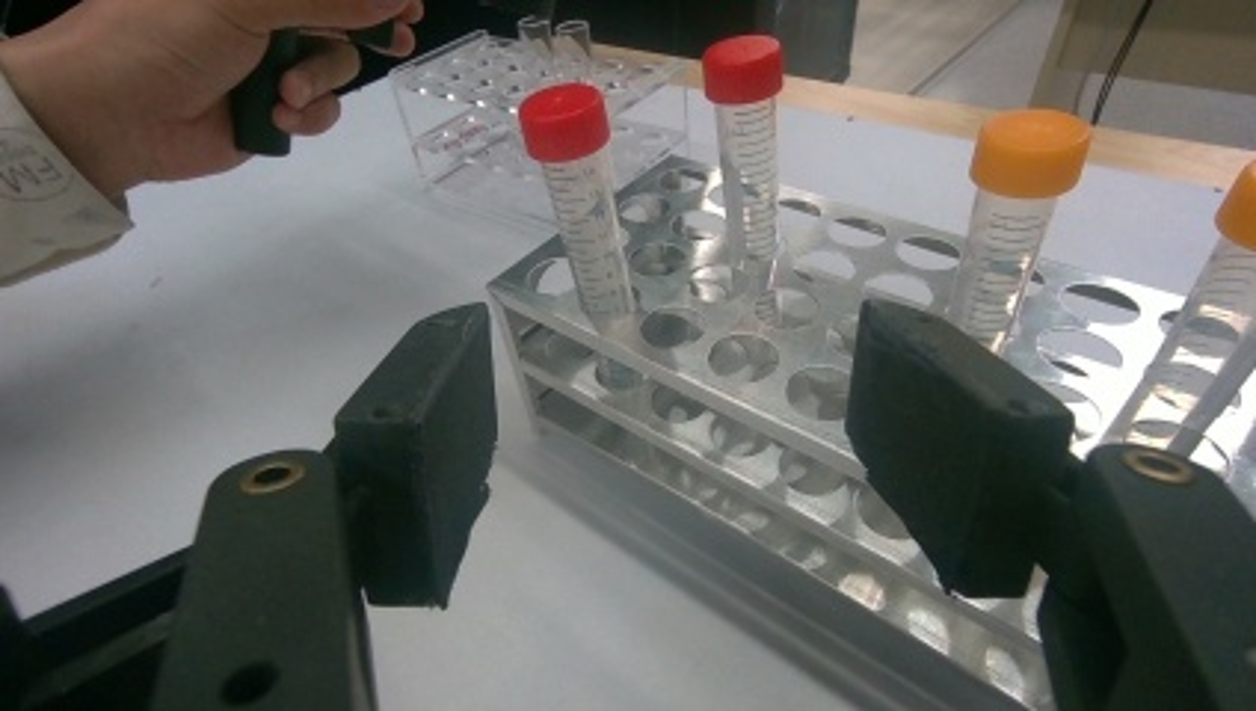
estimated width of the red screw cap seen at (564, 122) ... 20 mm.
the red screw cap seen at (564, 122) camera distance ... 149 mm.
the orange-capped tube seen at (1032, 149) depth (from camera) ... 130 mm.
